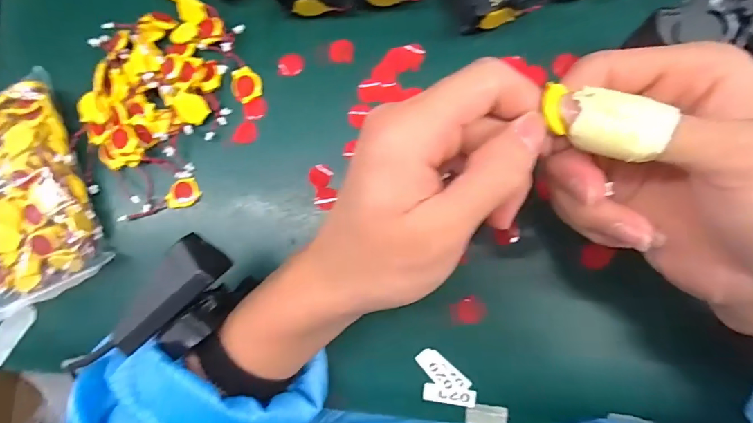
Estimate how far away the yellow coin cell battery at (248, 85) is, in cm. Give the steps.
Edges: (245, 65), (245, 104)
True span ≈ 2.7 cm
Span in the image = 104 − 65 = 39 px
Focal length ≈ 450 px
Distance from the camera = focal length × true span ÷ span in the image = 450 × 2.7 ÷ 39 = 31.2 cm
